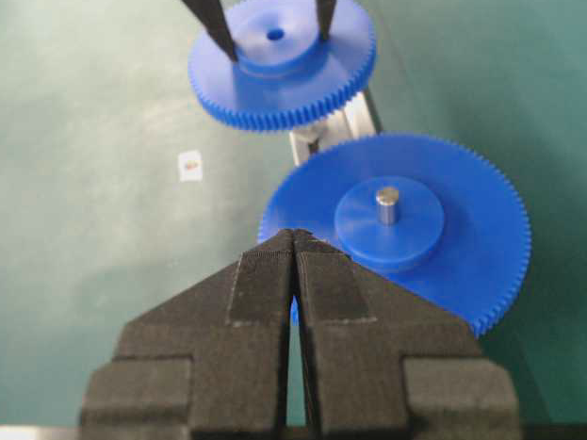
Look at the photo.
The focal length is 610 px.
[INFO] the spot at pixel (488, 336) z distance from camera: 34.6 cm
[INFO] the shaft at pixel (387, 207) depth value: 32.3 cm
[INFO] nearest pick (the spot at pixel (79, 263), the small gear at pixel (303, 89)): The small gear at pixel (303, 89)
[INFO] the spot at pixel (209, 345) range from camera: 8.8 cm
[INFO] camera-to-spot at pixel (529, 380) distance: 32.8 cm
[INFO] est. distance the small gear at pixel (303, 89) to the spot at pixel (79, 263): 21.0 cm
[INFO] the spot at pixel (49, 331) camera distance: 39.4 cm
